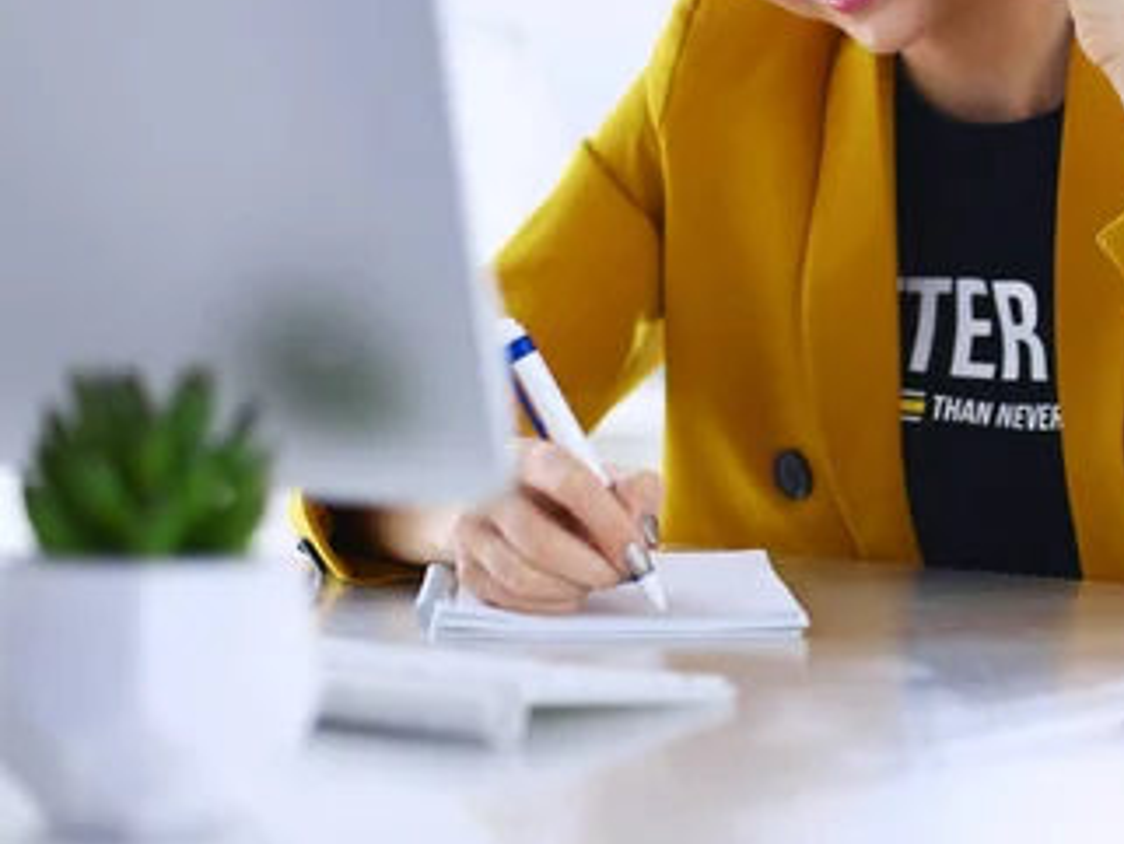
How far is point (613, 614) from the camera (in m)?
1.770
